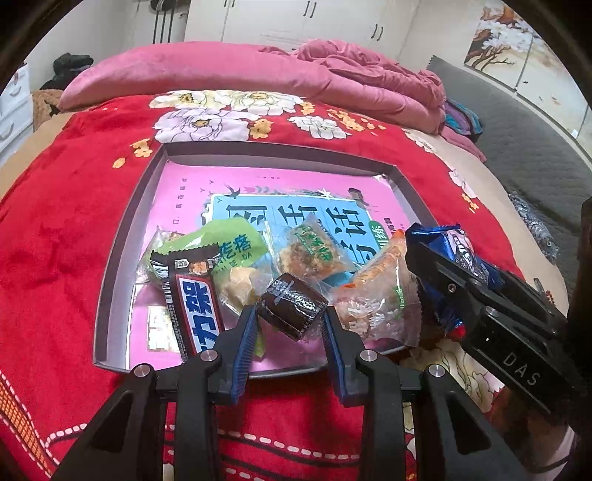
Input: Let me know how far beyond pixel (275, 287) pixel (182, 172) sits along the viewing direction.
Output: 4.0in
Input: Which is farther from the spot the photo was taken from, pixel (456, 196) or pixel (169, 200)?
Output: pixel (456, 196)
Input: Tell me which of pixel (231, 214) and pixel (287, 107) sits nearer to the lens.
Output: pixel (231, 214)
